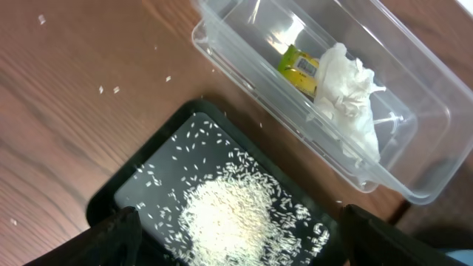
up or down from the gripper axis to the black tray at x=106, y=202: down
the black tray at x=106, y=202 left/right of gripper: left
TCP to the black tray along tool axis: 0.148 metres
